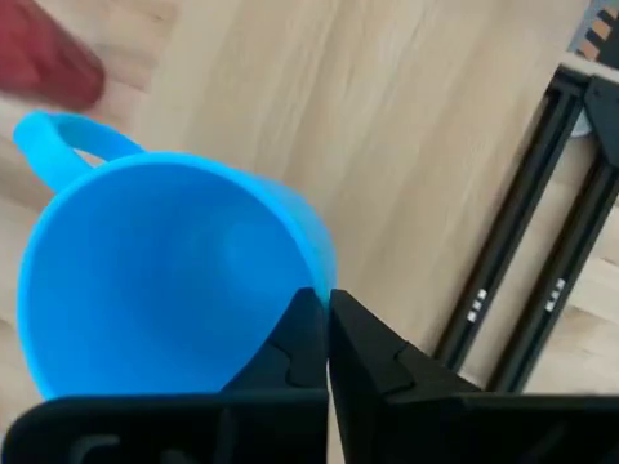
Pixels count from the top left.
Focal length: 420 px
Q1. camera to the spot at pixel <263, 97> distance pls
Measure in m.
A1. 0.228 meters

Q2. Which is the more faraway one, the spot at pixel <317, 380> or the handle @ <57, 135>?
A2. the handle @ <57, 135>

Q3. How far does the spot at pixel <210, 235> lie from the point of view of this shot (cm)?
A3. 16.6 centimeters

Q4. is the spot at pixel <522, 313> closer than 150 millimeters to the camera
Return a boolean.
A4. false

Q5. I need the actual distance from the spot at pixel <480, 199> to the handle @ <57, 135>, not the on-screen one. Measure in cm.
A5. 19.9 centimeters

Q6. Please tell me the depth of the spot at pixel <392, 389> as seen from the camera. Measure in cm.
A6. 6.1 centimeters

